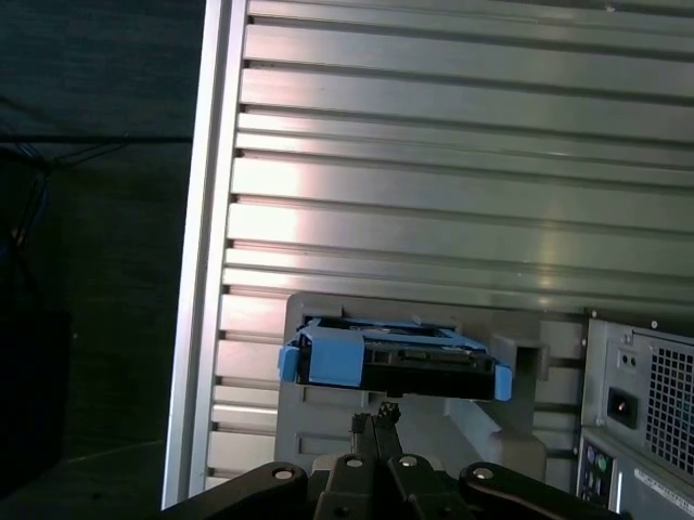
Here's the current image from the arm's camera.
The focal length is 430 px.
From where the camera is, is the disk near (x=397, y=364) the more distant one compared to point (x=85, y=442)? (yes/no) No
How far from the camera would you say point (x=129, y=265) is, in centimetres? 120.4 cm
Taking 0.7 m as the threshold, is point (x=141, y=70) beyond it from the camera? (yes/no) Yes
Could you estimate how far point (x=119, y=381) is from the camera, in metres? 1.192 m
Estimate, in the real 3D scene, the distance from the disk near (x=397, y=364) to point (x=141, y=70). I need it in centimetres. 133.0 cm
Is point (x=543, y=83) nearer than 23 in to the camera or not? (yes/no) Yes
